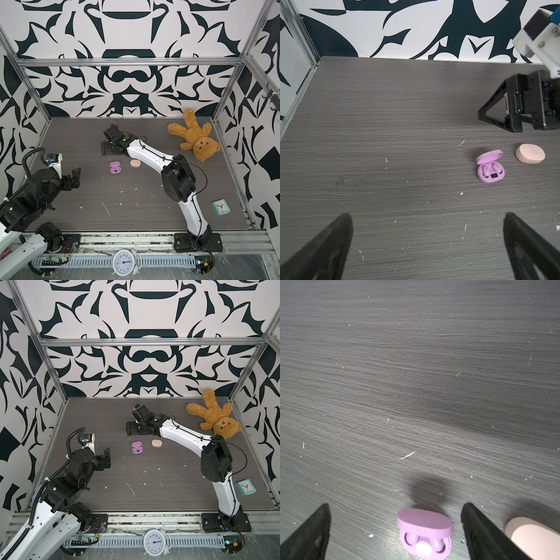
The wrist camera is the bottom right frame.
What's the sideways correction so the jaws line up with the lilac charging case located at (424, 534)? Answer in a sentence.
The lateral shift required before the jaws line up with the lilac charging case located at (424, 534) is 26mm right.
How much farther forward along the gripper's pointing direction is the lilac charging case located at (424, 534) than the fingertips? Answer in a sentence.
In the gripper's forward direction, the gap from the tips to the lilac charging case located at (424, 534) measures 27mm.
